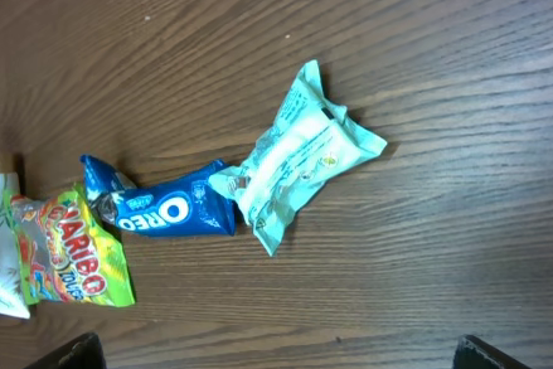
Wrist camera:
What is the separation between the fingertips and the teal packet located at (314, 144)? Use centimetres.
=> 18.4
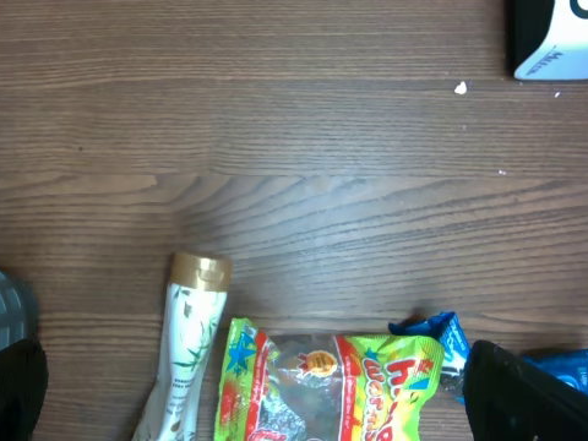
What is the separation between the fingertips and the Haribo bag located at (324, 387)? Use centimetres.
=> 23.7
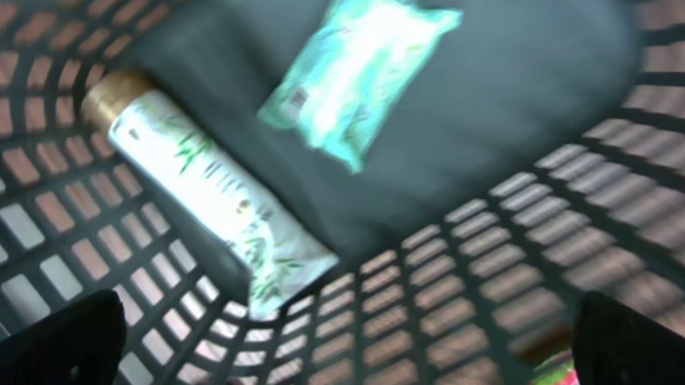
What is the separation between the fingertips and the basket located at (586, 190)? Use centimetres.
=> 19.7
